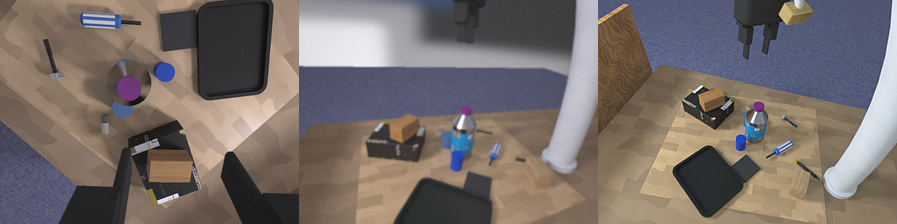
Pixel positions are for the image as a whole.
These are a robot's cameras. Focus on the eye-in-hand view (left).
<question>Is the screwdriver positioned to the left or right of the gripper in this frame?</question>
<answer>left</answer>
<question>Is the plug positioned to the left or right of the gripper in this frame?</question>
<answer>left</answer>
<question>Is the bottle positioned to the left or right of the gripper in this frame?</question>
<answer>left</answer>
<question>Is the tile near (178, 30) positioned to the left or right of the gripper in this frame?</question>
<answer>right</answer>
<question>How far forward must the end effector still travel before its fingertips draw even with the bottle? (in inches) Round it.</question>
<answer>6</answer>
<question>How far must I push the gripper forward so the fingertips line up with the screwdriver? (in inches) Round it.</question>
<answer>11</answer>
